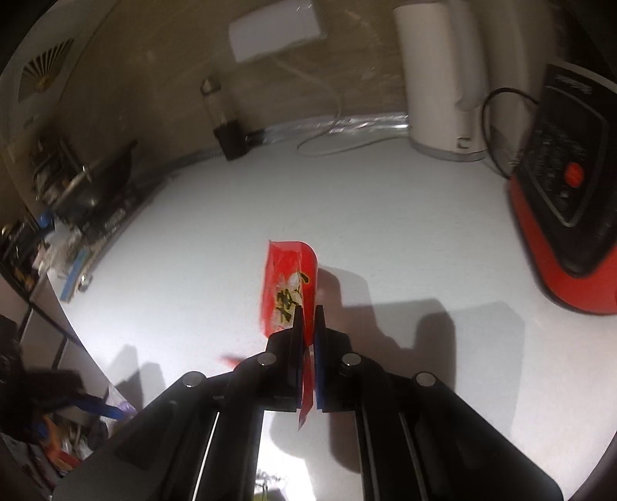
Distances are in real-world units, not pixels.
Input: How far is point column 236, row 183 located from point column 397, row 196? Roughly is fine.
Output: Roughly 30 cm in a straight line.
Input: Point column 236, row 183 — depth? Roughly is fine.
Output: I'd say 43 cm.
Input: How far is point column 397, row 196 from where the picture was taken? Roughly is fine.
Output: About 27 cm from the camera.
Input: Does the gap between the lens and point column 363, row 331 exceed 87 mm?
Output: yes
